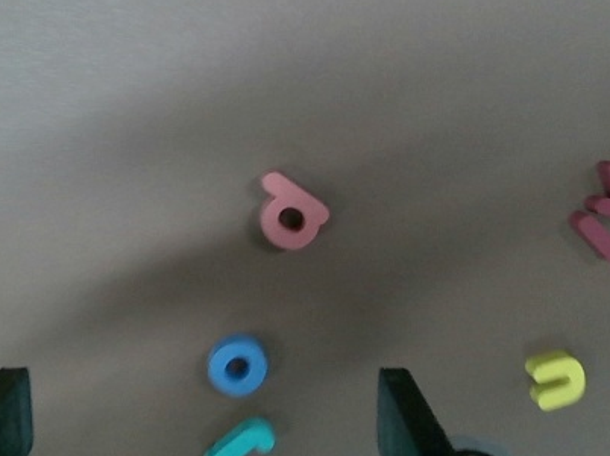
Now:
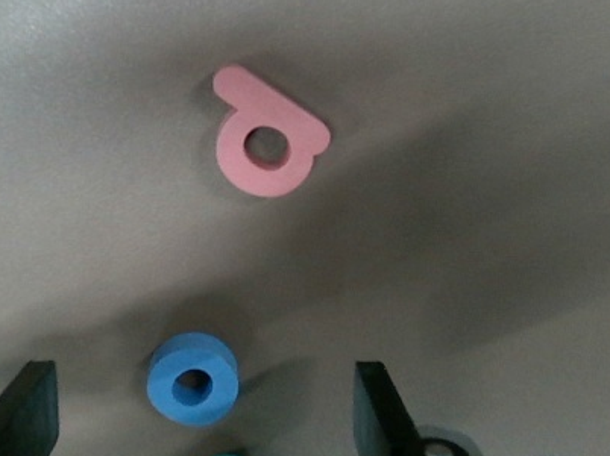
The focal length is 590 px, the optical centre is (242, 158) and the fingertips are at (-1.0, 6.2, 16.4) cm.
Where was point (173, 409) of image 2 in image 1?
[223, 384]
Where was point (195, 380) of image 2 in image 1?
[238, 365]
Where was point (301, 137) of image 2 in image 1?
[312, 214]
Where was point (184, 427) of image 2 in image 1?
[229, 397]
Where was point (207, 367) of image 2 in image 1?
[247, 357]
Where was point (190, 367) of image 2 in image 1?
[236, 356]
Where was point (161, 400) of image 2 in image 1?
[216, 378]
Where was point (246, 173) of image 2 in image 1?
[278, 234]
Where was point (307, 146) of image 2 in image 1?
[315, 219]
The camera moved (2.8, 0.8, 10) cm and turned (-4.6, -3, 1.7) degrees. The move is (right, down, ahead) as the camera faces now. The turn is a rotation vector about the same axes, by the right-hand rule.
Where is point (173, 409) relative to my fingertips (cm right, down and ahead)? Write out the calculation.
Same point in image 1: (223, 384)
Lens distortion: small
Without the rotation = (223, 384) rotated by (4.6, 3, -1.7) degrees = (260, 331)
Shift in x = 260 - 173 = 87 px
Pixels from centre = 260 - 242 = 18 px
Depth = (focal length * move right - pixels from centre * move ahead) / shift = (590 * 2.8 - 18 * 10) / 87 = (1652 - 180) / 87 = 1472 / 87 = 16.9 cm
Right of the camera = (x - centre x) * depth / focal length = (173 - 242) * 16.9 / 590 = -2.0 cm
Down from the camera = (y - centre y) * depth / focal length = (409 - 158) * 16.9 / 590 = 7.2 cm
From the fingertips = (right, down, depth) - fingertips = (-2.0, 7.2, 16.9) - (-1.0, 6.2, 16.4) = (-1.0, 1.0, 0.5) cm
Between the fingers? maybe
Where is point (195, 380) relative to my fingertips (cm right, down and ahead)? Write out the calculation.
Same point in image 1: (238, 365)
Lens distortion: small
Without the rotation = (238, 365) rotated by (4.6, 3, -1.7) degrees = (274, 313)
Shift in x = 274 - 195 = 79 px
Pixels from centre = 274 - 242 = 32 px
Depth = (focal length * move right - pixels from centre * move ahead) / shift = (590 * 2.8 - 32 * 10) / 79 = (1652 - 320) / 79 = 1332 / 79 = 16.9 cm
Right of the camera = (x - centre x) * depth / focal length = (195 - 242) * 16.9 / 590 = -1.3 cm
Down from the camera = (y - centre y) * depth / focal length = (380 - 158) * 16.9 / 590 = 6.4 cm
From the fingertips = (right, down, depth) - fingertips = (-1.3, 6.4, 16.9) - (-1.0, 6.2, 16.4) = (-0.3, 0.2, 0.5) cm
Between the fingers? yes
